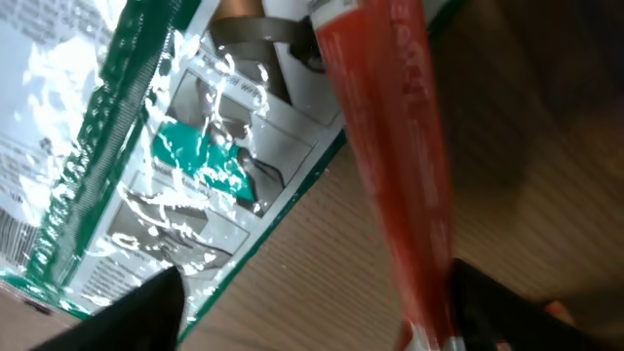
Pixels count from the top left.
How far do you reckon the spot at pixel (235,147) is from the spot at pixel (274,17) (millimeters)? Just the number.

46

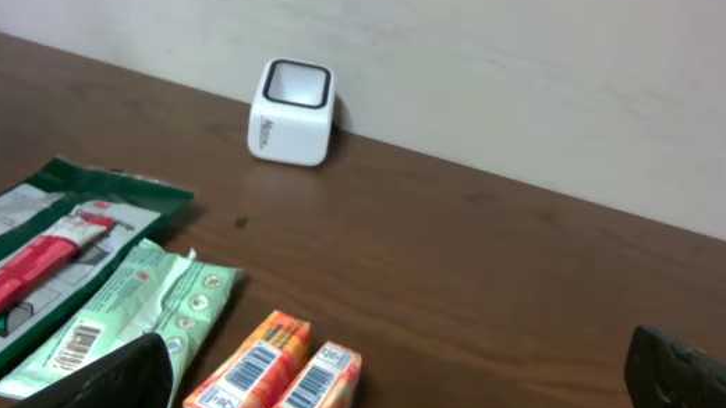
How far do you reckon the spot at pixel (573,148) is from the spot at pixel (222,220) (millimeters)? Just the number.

430

